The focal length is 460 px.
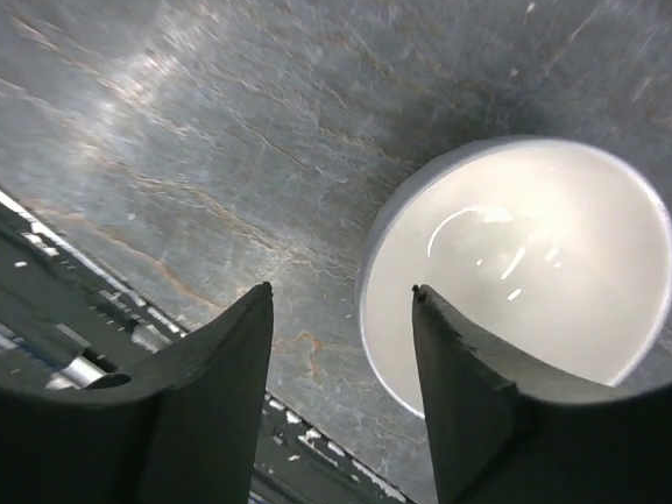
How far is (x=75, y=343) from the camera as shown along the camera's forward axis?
0.231 m

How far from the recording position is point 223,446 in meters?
0.087

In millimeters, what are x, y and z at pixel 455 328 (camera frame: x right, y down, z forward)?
(27, 18, 103)

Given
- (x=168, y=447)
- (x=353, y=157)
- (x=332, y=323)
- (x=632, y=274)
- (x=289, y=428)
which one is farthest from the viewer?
(x=289, y=428)

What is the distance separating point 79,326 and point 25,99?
10.7cm

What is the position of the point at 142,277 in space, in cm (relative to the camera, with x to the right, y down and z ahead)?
(-9.4, 1.2, 22.2)

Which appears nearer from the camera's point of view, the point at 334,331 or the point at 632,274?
the point at 632,274

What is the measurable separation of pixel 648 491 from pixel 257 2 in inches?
7.75

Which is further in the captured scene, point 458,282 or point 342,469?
point 342,469

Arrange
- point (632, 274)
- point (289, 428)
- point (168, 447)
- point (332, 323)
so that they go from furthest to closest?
point (289, 428)
point (332, 323)
point (632, 274)
point (168, 447)

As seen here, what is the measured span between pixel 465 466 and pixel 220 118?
0.167 meters

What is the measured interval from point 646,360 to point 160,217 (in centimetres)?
27.4

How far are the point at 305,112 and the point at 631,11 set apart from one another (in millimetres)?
146

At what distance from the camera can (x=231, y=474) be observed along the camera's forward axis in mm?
93

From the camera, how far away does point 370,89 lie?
0.642ft

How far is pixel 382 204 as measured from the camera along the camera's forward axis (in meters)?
0.214

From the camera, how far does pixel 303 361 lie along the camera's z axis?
0.243m

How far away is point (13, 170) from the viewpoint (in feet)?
0.661

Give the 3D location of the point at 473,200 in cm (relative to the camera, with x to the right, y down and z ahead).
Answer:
(6.0, -2.2, 19.6)

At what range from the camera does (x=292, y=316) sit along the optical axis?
0.765 feet

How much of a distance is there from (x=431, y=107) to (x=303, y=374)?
15.0cm

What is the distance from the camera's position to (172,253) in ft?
0.716

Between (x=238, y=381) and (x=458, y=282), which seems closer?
(x=238, y=381)
